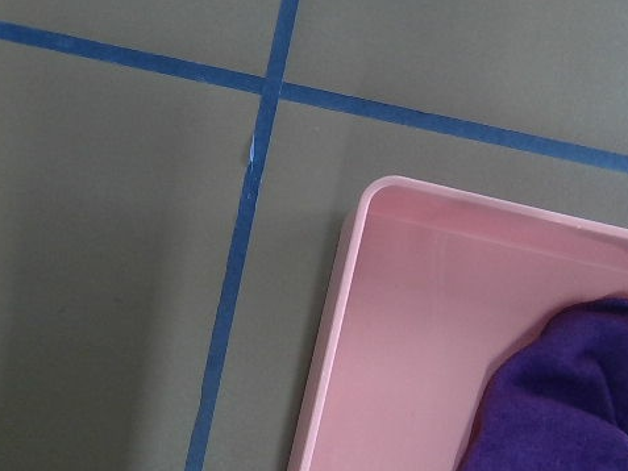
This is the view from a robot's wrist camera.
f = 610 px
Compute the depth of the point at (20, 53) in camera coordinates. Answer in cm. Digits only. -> 33.8
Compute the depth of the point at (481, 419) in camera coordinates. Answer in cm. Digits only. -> 35.1
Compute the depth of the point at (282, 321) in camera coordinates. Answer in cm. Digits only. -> 35.3
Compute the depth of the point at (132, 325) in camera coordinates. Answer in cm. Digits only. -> 34.5
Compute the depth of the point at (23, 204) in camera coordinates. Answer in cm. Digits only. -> 33.8
